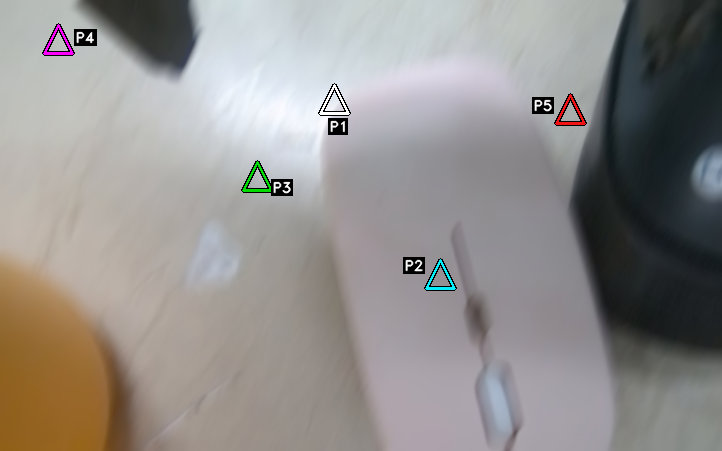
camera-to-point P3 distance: 0.146 m.
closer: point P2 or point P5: Point P2.
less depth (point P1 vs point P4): Point P1.
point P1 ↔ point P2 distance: 0.066 m.
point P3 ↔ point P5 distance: 0.091 m.
